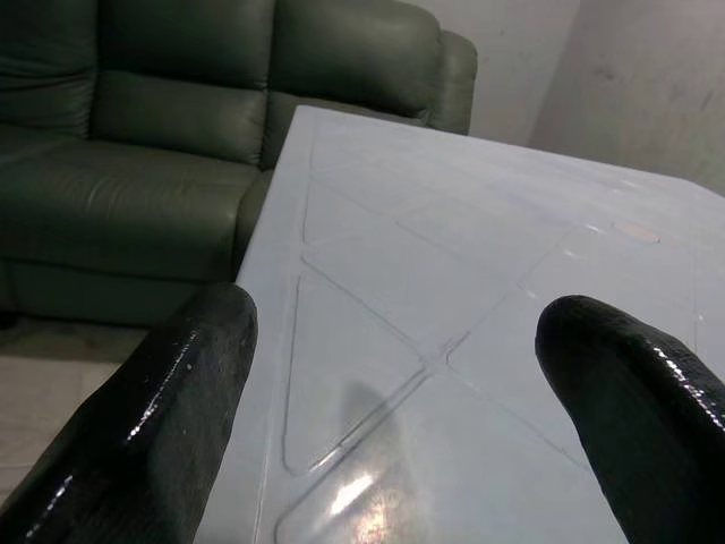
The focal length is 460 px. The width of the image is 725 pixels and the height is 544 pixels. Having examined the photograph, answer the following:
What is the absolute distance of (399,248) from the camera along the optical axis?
323 mm

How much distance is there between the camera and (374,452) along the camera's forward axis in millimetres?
165

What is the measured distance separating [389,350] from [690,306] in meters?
0.268

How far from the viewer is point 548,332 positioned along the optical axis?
0.322ft

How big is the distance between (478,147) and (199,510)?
0.747m

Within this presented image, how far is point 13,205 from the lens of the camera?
0.897 meters

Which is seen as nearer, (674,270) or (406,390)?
(406,390)

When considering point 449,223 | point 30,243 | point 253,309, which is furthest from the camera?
point 30,243

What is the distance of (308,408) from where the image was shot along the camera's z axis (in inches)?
6.98

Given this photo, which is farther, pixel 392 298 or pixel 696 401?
pixel 392 298

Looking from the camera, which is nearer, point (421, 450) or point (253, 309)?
point (253, 309)

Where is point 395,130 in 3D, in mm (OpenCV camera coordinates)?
(39, -218, 722)

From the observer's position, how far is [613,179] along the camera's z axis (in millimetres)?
746

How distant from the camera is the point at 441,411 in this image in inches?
7.51

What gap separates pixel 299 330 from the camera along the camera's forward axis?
21.8cm

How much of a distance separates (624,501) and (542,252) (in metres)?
0.326

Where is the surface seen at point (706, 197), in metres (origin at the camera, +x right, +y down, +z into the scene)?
(0.553, -0.118, 0.754)

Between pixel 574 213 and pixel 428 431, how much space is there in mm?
404

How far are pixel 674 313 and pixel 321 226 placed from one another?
0.865 ft

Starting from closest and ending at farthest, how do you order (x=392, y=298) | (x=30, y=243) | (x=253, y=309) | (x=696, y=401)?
(x=696, y=401)
(x=253, y=309)
(x=392, y=298)
(x=30, y=243)

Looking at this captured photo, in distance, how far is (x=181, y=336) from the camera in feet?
0.239

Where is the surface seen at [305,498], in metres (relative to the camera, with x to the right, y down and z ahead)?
(-0.021, 0.072, 0.144)
